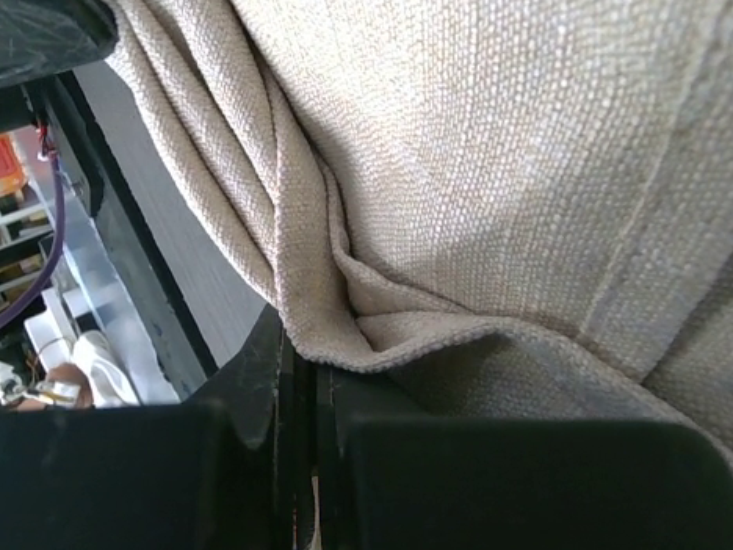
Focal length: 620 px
- I want to know how far the spot at (686,369) is from the camera. Roughly is fine. Spell it out.
- Seven centimetres.
- How far back from the lens is the spot at (425,356)? Roughly is fine. Spell it out.
- Ten centimetres.
- Distance of the spot at (509,97) from camera < 10 centimetres? (Y/N)
- Y.
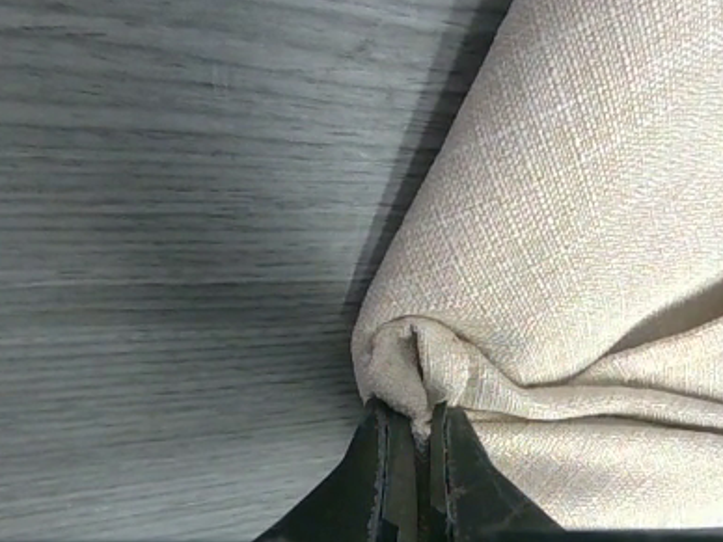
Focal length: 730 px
- I want to know how far the spot at (647,192) is from the camera. Roughly is fine. Spell it out.
- Fourteen centimetres.
- How far back from the lens is the spot at (381,252)? Roughly is fine. Spell it out.
- Fourteen centimetres.
- Distance of the spot at (92,162) from camera < 30 centimetres? (Y/N)
- Y.
